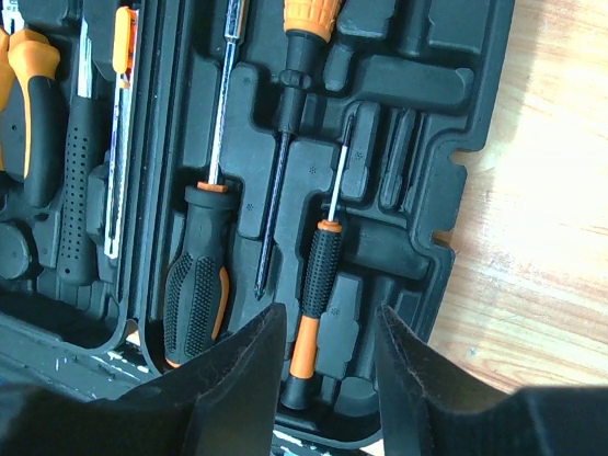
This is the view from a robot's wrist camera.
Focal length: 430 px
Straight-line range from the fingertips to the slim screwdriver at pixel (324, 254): 0.052m.
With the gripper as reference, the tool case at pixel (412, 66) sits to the right.
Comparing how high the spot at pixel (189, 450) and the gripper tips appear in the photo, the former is lower.
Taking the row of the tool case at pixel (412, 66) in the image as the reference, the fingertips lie below it.
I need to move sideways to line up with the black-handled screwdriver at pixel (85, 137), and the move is 0.134m to the left.
